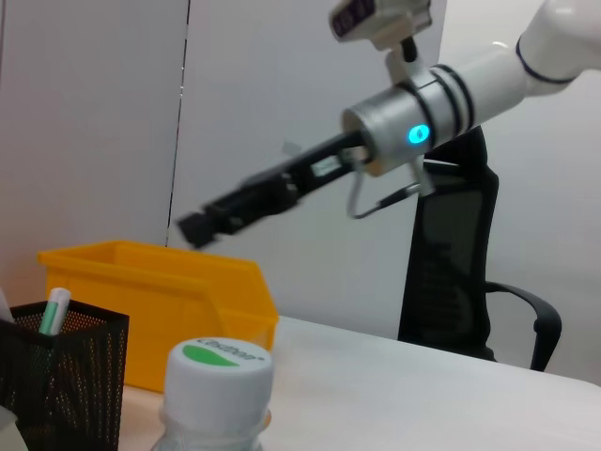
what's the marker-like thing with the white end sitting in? the black mesh holder
Is pixel (174,313) in front of pixel (21,323), as seen from the camera? No
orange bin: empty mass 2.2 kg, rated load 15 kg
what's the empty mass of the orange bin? 2.2 kg
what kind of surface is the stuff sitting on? a white tabletop
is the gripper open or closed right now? I can't tell, the end of the black tool on the arm is too blurry to see any open or closed jaws.
